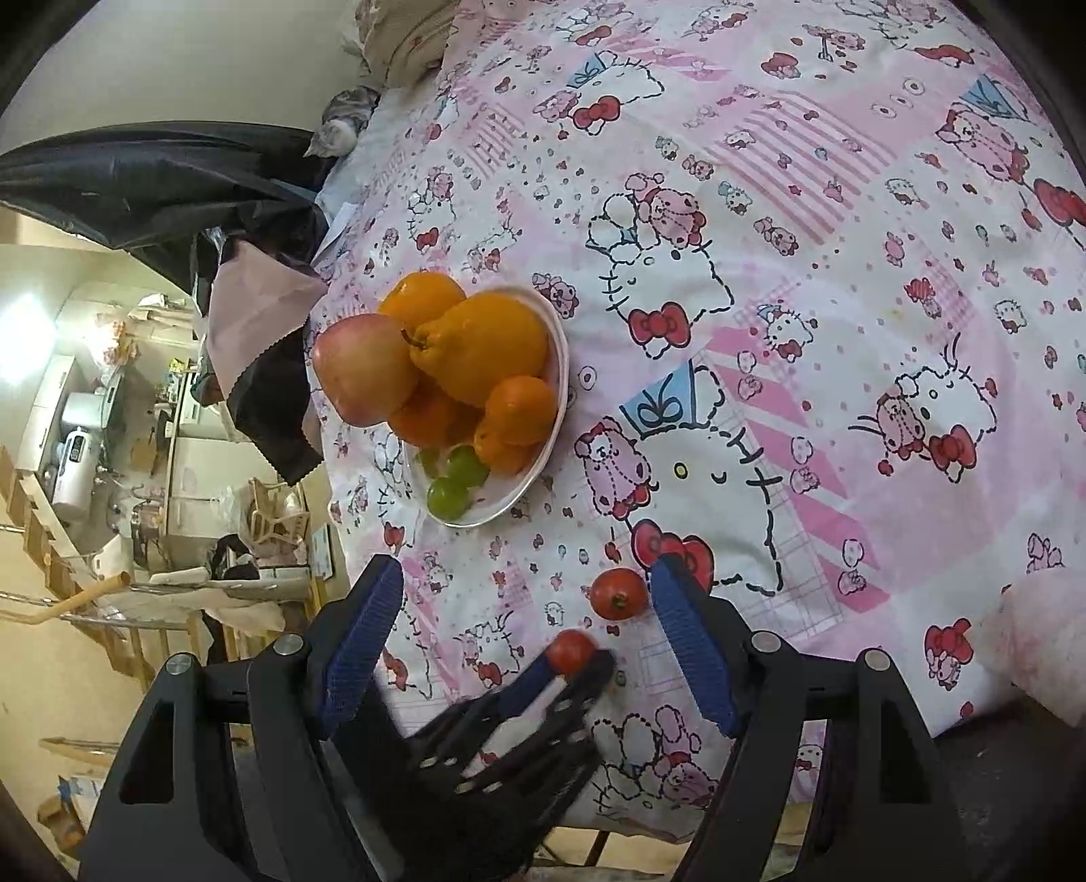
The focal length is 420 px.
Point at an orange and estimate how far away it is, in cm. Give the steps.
Pixel: (522, 406)
Opposite edges: (485, 410), (556, 410)
Span in pixels = 556 - 485 = 71 px
Real span ≈ 4.5 cm
Depth = focal length * real span / span in pixels = 420 * 4.5 / 71 = 26.6 cm
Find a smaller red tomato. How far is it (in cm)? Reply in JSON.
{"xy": [620, 595], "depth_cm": 21.3}
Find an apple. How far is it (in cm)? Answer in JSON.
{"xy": [364, 368], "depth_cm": 25.2}
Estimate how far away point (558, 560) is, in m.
0.280
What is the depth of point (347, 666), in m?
0.075
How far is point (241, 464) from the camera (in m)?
2.351
